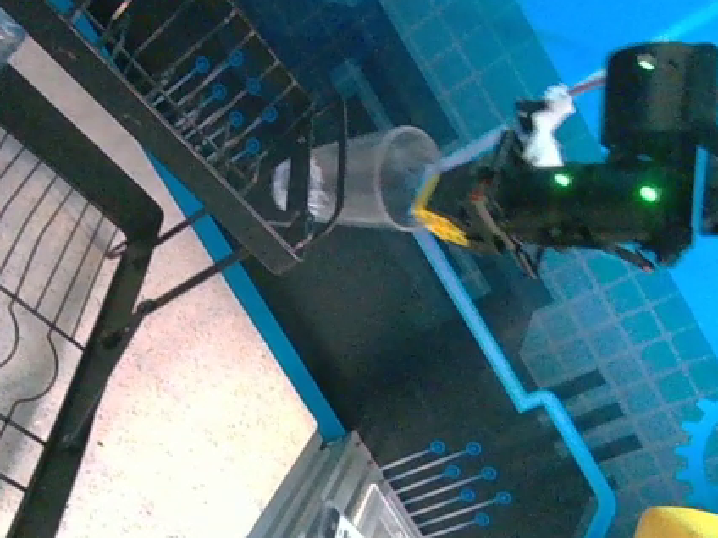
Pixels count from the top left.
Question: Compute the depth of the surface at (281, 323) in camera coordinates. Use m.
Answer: 0.825 m.

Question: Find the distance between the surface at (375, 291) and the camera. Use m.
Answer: It's roughly 0.782 m from the lens.

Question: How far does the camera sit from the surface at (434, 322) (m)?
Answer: Maybe 0.774 m.

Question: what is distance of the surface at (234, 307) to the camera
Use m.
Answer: Looks like 0.742 m.

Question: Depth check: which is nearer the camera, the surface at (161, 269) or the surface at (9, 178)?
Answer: The closer one is the surface at (9, 178).

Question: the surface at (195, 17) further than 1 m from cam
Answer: No

